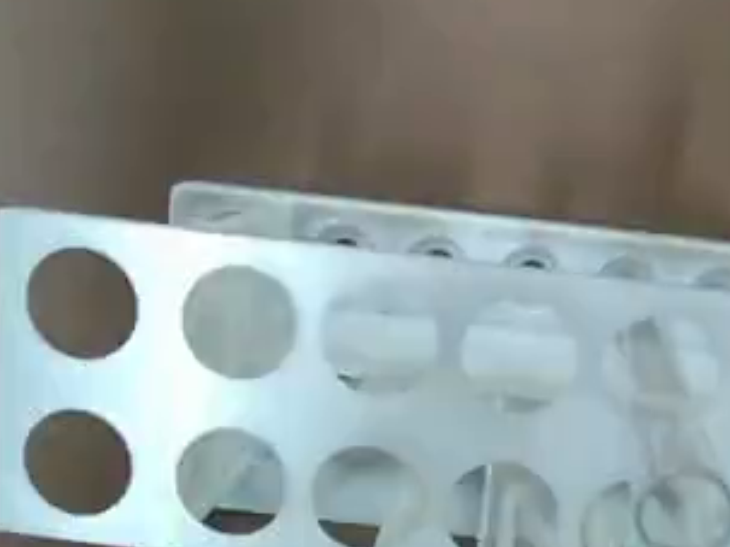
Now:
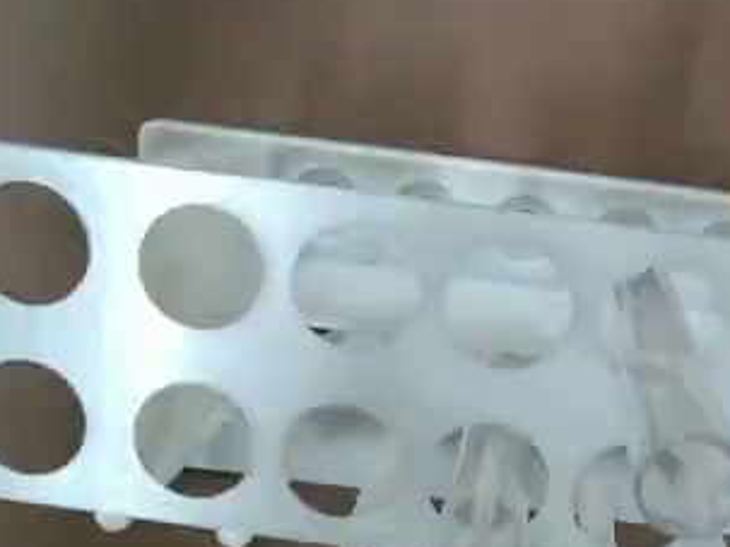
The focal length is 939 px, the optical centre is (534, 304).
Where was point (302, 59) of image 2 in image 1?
[321, 123]
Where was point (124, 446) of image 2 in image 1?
[166, 489]
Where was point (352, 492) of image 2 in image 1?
[373, 530]
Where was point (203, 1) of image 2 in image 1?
[229, 71]
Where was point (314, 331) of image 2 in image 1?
[341, 379]
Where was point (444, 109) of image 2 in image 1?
[454, 168]
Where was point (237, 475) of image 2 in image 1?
[268, 515]
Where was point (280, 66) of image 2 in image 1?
[301, 130]
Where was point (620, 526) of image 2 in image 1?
out of view
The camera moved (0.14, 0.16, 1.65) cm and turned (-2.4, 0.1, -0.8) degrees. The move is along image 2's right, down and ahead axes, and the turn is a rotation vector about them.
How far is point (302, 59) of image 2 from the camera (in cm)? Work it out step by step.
In image 1: (321, 123)
Lens distortion: small
Without the rotation = (321, 123) rotated by (2.4, -0.1, 0.8) degrees = (320, 79)
Shift in y = 79 - 59 = 20 px
Pixels from centre = 79 - 304 = -225 px
Depth = (focal length * move down - pixels from centre * move ahead) / shift = (939 * 0.16 - (-225) * 1.65) / 20 = (150.24 - (-371.25)) / 20 = 521.49 / 20 = 26.1 cm
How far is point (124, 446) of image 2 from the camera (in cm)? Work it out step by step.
In image 1: (166, 489)
Lens distortion: small
Without the rotation = (166, 489) rotated by (2.4, -0.1, 0.8) degrees = (165, 443)
Shift in x = 165 - 124 = 41 px
Pixels from centre = 165 - 534 = -369 px
Depth = (focal length * move right - pixels from centre * move ahead) / shift = (939 * 0.14 - (-369) * 1.65) / 41 = (131.46 - (-608.85)) / 41 = 740.31 / 41 = 18.1 cm
